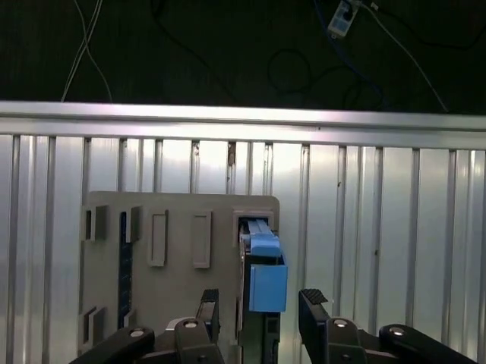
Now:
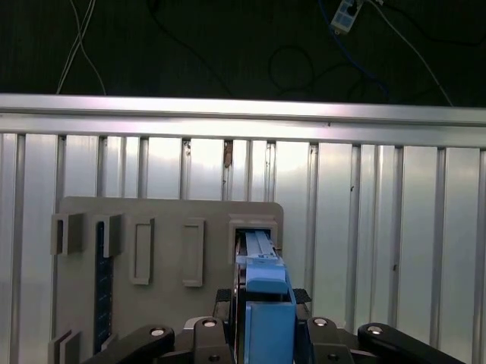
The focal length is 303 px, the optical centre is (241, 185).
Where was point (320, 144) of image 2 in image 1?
[311, 145]
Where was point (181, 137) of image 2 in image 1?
[191, 139]
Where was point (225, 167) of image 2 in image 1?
[229, 165]
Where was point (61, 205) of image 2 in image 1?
[88, 198]
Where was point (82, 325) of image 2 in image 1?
[106, 302]
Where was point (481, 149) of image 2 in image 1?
[450, 150]
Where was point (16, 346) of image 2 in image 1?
[48, 320]
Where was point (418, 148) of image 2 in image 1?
[396, 149]
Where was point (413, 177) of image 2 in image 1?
[391, 174]
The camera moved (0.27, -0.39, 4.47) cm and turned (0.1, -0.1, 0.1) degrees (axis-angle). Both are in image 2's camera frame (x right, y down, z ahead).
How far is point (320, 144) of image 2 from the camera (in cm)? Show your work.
In image 1: (311, 145)
Lens distortion: small
Corrected for the turn = (311, 145) rotated by (-0.1, 0.1, -0.1) degrees = (311, 145)
Shift in x = 311 - 320 = -9 px, too small to triangulate
Depth by eye ≈ 28.3 cm
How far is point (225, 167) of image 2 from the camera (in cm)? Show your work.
In image 1: (229, 165)
Lens distortion: small
Corrected for the turn = (229, 165) rotated by (-0.1, 0.1, -0.1) degrees = (229, 166)
Shift in x = 229 - 225 = 4 px, too small to triangulate
Depth by eye ≈ 28.9 cm
